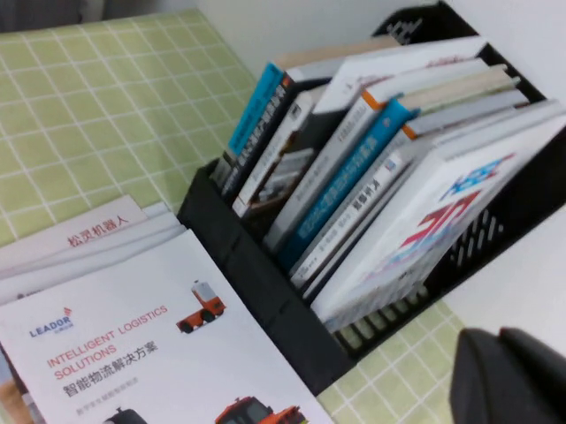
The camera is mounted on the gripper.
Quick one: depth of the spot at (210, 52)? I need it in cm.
75.7 cm
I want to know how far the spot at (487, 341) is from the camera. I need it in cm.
10.4 cm
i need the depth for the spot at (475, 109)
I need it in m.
0.448 m
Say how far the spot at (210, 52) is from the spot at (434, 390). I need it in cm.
52.8 cm
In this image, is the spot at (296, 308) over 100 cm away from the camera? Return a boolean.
false
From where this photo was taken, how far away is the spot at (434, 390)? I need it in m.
0.588 m
